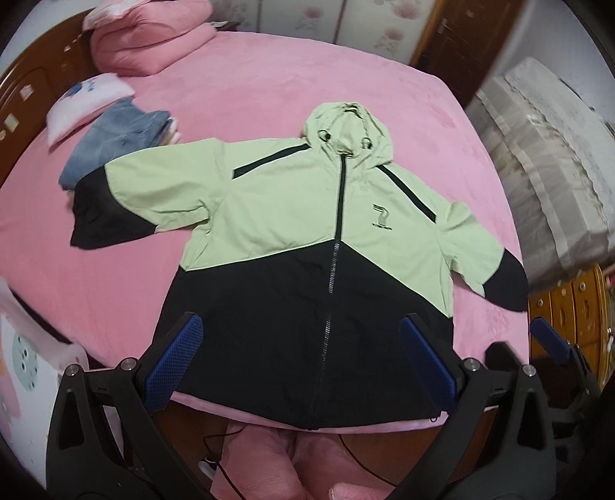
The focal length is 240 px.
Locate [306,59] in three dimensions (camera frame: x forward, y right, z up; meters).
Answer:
(0.902, 0.016, 0.949)

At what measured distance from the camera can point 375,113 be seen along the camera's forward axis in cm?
74.1

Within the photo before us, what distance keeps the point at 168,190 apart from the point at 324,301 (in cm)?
41.3

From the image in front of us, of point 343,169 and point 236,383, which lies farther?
point 343,169

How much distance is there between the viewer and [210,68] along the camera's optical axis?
2.510 feet

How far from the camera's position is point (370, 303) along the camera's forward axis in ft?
1.401

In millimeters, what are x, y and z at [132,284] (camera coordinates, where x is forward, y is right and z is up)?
(367, -328, -67)

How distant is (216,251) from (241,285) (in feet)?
0.271

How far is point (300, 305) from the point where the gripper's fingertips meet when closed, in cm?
28.2

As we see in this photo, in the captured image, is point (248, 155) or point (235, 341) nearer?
point (235, 341)

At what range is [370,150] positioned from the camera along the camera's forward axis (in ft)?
2.006

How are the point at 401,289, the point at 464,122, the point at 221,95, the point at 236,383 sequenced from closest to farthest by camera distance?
1. the point at 236,383
2. the point at 401,289
3. the point at 221,95
4. the point at 464,122

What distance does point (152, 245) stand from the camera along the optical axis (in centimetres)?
40.8

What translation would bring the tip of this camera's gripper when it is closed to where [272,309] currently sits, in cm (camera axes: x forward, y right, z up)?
(26.4, -5.2, -6.5)

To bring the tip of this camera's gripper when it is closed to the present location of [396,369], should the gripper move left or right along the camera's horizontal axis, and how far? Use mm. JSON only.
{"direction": "right", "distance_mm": 171}

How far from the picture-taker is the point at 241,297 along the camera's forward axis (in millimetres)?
393

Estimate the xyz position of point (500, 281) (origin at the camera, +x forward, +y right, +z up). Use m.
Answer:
(0.512, 0.578, -0.091)

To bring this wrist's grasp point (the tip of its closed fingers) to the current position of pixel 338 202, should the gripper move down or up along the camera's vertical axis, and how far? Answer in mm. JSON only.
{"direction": "up", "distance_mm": 140}

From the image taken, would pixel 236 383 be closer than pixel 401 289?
Yes

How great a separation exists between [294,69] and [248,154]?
2.042 ft

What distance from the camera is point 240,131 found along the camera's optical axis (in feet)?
1.913

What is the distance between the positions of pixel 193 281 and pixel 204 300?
4.2 cm

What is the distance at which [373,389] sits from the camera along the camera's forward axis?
0.352 m

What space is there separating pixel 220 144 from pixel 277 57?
747mm

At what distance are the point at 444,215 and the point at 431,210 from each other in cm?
4.7

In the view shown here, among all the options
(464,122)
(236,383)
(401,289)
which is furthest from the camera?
(464,122)

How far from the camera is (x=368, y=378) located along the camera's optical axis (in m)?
0.362
